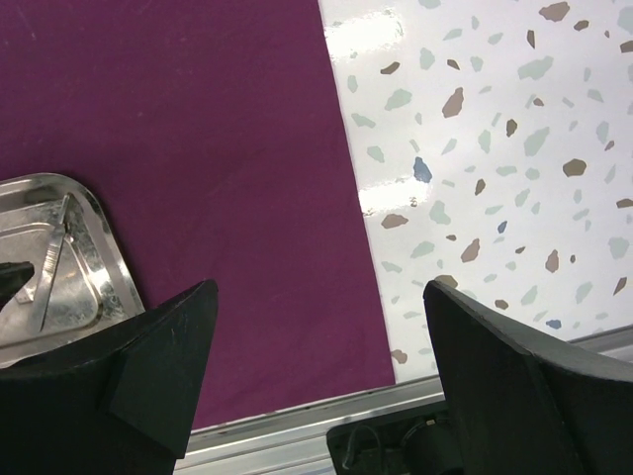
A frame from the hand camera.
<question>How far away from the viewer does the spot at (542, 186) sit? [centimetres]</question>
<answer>About 30.8 cm.</answer>
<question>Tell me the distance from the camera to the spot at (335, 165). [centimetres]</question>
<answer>About 29.0 cm.</answer>
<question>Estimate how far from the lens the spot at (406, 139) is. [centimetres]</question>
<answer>About 28.9 cm.</answer>
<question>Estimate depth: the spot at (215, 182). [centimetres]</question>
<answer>About 28.8 cm.</answer>
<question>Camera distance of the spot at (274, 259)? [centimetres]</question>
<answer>About 31.1 cm.</answer>
